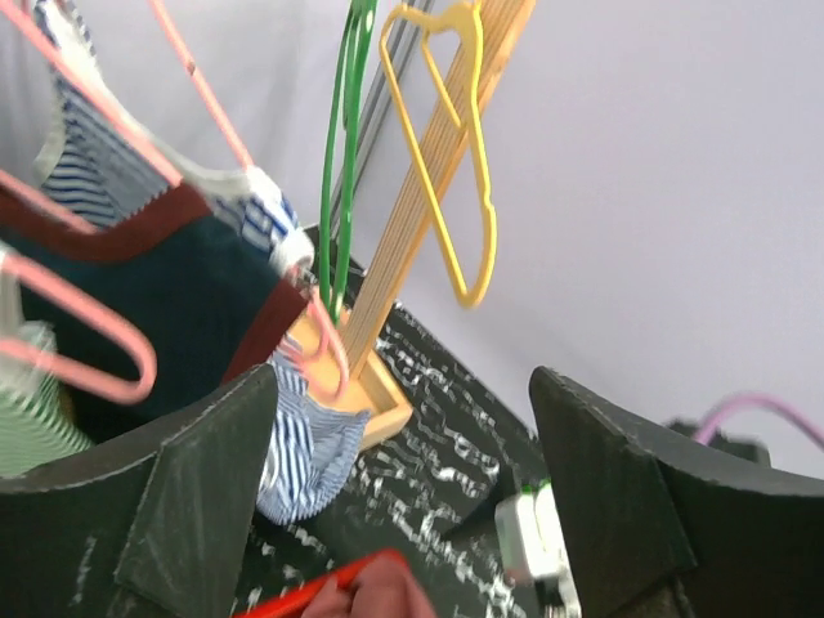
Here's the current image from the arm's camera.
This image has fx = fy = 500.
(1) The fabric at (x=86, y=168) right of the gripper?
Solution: Nope
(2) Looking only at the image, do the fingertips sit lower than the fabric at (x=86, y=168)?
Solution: Yep
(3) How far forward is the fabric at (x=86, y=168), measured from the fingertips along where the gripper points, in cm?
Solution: Roughly 23.1 cm
